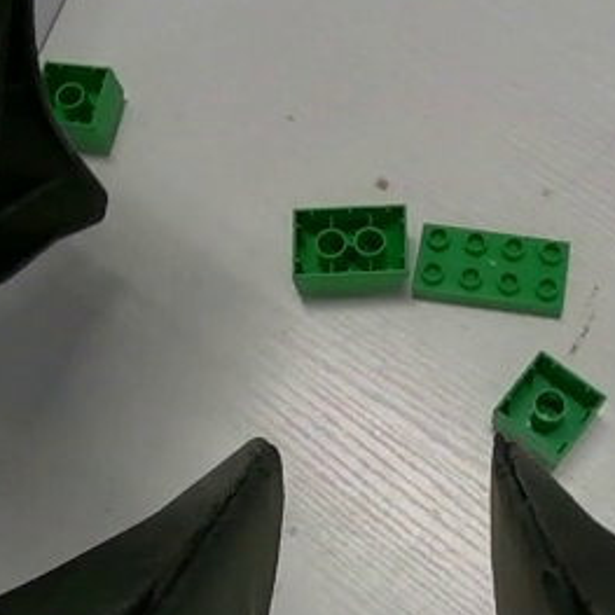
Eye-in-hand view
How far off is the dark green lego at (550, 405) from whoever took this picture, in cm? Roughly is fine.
Roughly 36 centimetres from the viewpoint.
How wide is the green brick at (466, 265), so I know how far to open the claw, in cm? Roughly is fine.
Something like 3 centimetres.
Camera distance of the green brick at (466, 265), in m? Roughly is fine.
Close to 0.39 metres.
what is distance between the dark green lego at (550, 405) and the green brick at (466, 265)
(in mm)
They're about 70 millimetres apart.
